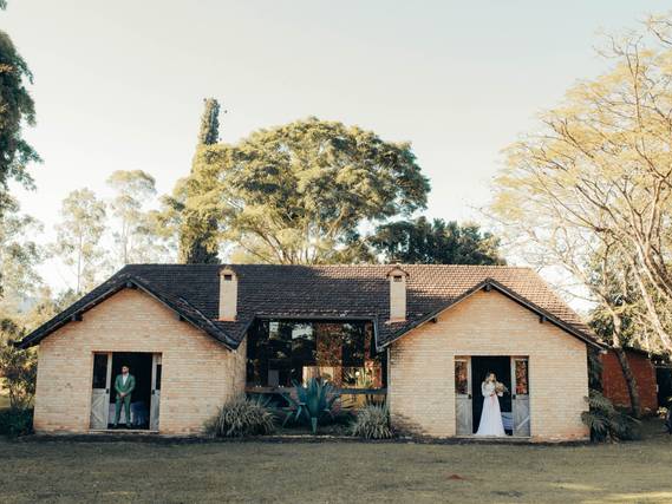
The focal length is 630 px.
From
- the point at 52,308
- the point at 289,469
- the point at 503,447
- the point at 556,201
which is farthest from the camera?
the point at 52,308

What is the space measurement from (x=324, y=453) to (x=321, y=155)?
22326mm

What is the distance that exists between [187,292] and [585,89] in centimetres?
1431

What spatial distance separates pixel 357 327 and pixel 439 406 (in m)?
4.61

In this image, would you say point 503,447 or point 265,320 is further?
point 265,320

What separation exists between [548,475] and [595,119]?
1095 centimetres

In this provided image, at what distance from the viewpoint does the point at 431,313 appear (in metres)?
18.4

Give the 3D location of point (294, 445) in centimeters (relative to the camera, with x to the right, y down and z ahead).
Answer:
(-108, 505, 1651)

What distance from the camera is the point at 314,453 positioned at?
15.2 metres

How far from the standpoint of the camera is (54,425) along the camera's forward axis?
18116mm

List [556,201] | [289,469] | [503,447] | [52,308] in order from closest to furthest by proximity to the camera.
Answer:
[289,469], [503,447], [556,201], [52,308]

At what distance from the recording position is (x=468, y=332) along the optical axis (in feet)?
61.9

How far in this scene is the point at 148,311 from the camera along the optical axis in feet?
61.1

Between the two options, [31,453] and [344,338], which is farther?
[344,338]

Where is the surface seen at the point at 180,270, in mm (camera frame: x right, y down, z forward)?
(-5782, 700, 23512)

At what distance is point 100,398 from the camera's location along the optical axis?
1863 cm

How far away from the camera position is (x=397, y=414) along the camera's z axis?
729 inches

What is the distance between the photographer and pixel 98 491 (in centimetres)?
1091

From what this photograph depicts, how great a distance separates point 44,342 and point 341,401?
9531 mm

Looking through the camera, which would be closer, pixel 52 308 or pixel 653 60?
pixel 653 60

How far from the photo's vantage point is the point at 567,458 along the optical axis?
1522 cm

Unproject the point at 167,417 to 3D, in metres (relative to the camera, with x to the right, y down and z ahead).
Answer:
(-4.80, 4.70, 18.02)

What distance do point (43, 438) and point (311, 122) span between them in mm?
22987
